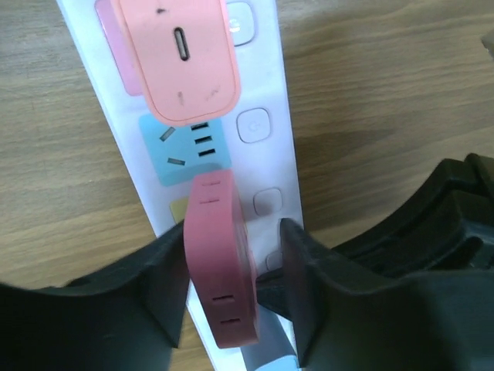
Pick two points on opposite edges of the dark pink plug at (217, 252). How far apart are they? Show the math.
True size ≈ 7.0 cm
Endpoints: (199, 174), (240, 346)
Size in the image = √((240 - 199)² + (346 - 174)²) = 177 px
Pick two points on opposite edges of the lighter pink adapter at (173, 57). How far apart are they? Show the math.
True size ≈ 2.8 cm
Endpoints: (132, 66), (234, 46)
Size in the image = √((234 - 132)² + (66 - 46)²) = 104 px
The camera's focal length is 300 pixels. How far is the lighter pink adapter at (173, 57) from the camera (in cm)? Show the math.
Depth = focal length · true size / size in the image = 300 · 2.8 / 104 = 8.1 cm
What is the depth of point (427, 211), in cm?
11.9
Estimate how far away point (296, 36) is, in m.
0.154
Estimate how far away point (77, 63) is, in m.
0.135
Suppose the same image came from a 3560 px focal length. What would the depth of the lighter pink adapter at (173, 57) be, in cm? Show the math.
Depth = focal length · true size / size in the image = 3560 · 2.8 / 104 = 95.8 cm
